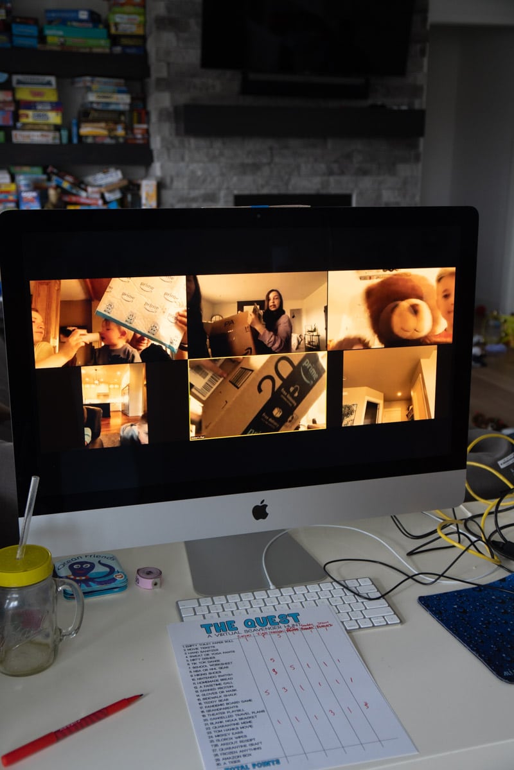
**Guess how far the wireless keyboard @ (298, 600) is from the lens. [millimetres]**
1385

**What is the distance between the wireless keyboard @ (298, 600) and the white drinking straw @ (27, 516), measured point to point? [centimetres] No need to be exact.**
35

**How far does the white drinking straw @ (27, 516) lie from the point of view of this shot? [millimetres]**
1280

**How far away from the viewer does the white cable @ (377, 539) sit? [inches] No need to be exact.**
61

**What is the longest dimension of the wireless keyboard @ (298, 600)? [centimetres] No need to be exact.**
26

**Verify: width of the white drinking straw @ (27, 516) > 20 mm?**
No.

